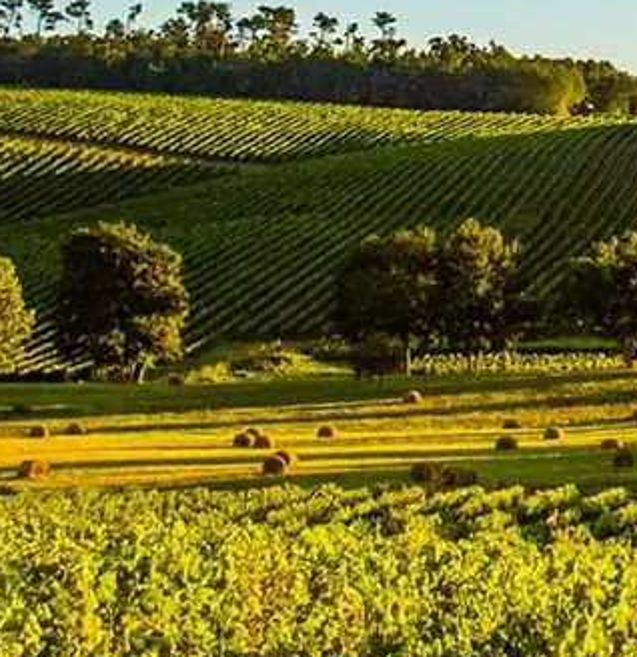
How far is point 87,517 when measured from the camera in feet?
105

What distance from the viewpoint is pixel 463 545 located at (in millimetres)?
24967

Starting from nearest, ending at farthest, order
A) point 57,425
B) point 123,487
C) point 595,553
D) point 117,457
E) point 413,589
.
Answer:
point 413,589, point 595,553, point 123,487, point 117,457, point 57,425

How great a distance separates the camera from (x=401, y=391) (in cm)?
8056

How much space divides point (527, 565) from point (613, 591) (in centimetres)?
316

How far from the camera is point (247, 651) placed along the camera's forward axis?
1590 centimetres

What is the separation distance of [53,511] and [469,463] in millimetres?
21480

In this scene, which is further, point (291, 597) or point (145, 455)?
point (145, 455)

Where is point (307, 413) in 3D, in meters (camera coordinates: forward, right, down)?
(72.74, -0.52, 3.87)

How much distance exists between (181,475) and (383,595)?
3212cm

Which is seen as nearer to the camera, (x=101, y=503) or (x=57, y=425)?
(x=101, y=503)

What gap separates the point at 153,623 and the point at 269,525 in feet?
52.5

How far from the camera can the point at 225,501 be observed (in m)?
39.7

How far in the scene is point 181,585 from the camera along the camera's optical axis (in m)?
16.9

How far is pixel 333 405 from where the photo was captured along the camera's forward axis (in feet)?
248

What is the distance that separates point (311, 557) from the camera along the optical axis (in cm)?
1987

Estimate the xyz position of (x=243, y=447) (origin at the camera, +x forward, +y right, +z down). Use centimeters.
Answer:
(5831, -276, 436)

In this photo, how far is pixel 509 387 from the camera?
7960 centimetres

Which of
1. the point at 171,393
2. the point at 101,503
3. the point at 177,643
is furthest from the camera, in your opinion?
the point at 171,393

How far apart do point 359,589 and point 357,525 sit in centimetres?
1147

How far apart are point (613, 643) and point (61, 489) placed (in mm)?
32149

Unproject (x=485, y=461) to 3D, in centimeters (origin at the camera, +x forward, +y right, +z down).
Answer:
(5384, 560, 445)

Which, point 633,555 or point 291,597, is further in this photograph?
point 633,555
